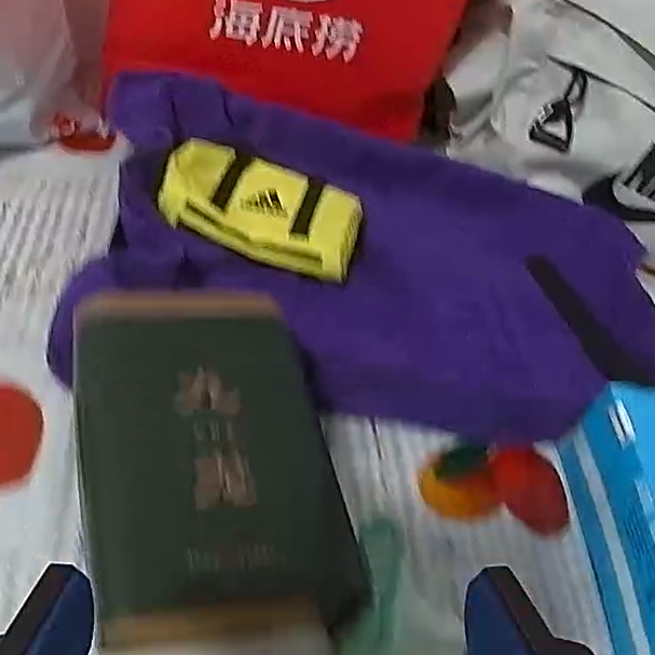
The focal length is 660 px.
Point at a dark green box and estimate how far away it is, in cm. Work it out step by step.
Location: (208, 454)
Edges: (78, 476), (329, 450)
Size in pixels = sqrt((329 - 78)^2 + (476 - 450)^2) = 252 px
True size ≈ 7.8 cm
Depth = focal length * true size / size in pixels = 660 * 7.8 / 252 = 20.4 cm
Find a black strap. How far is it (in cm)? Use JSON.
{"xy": [582, 314], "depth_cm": 40.2}
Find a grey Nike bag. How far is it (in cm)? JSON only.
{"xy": [626, 141], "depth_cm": 41.2}
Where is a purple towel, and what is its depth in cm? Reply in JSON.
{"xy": [430, 294], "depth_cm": 37.1}
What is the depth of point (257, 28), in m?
0.373
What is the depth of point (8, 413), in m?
0.260
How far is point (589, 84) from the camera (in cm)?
40.0
